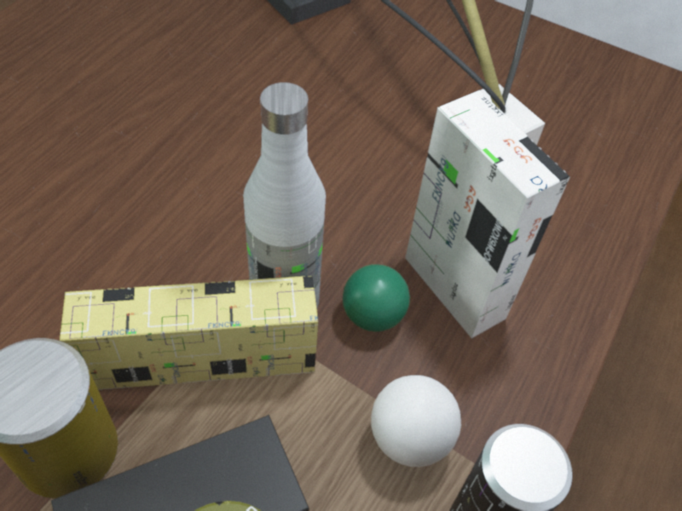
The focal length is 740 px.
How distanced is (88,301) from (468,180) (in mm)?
292

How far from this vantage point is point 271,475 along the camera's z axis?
512 millimetres

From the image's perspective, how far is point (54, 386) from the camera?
0.47 m

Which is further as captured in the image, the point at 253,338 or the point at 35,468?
the point at 253,338

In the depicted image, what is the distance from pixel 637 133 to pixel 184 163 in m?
0.48

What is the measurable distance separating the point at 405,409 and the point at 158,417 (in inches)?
7.71

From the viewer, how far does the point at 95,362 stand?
0.55 m

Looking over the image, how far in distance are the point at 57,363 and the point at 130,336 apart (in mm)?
61

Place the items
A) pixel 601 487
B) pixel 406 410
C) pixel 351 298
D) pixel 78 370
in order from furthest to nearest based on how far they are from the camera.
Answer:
pixel 601 487 → pixel 351 298 → pixel 406 410 → pixel 78 370

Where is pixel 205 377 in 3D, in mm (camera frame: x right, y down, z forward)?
(-109, 98, 594)

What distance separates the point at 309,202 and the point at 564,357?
0.27 metres

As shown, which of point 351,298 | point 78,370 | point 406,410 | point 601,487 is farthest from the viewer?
point 601,487

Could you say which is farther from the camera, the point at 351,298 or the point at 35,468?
the point at 351,298

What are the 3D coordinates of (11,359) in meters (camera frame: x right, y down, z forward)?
(-0.213, 0.068, 0.480)

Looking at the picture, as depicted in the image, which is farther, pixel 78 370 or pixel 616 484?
pixel 616 484

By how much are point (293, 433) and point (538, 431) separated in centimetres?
20.6

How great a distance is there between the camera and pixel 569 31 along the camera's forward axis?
0.91 metres

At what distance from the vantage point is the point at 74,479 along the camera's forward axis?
0.52 metres

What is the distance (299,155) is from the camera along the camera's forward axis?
1.622 feet

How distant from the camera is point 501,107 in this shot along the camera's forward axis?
66.8 cm

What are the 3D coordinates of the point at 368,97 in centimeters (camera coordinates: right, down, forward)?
(3.1, -17.4, 81.7)

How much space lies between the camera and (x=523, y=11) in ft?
3.04

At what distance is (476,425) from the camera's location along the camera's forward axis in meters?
0.59
